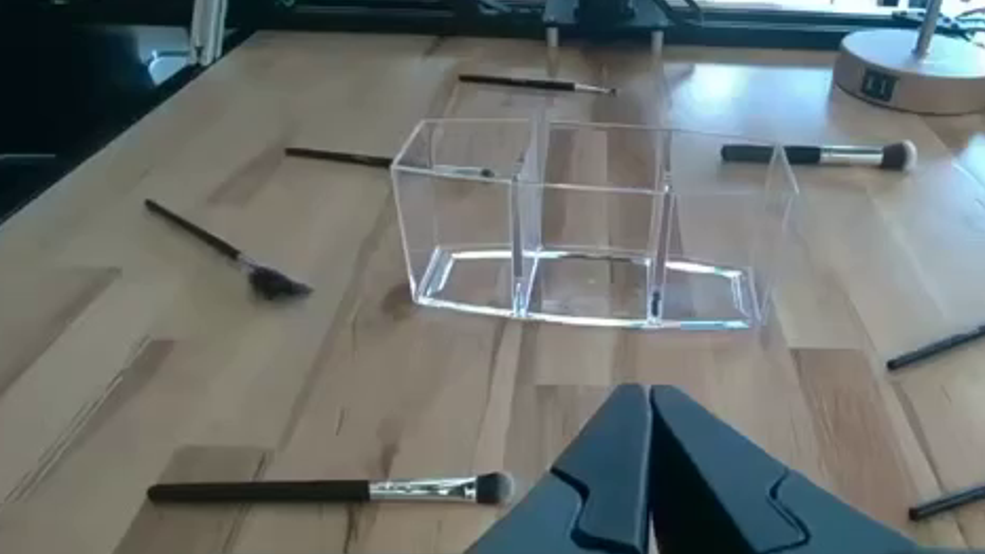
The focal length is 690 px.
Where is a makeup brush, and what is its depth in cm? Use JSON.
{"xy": [487, 489], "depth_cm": 26.3}
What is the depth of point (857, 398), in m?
0.312
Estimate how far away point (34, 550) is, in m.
0.238
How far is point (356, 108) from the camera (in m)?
0.546
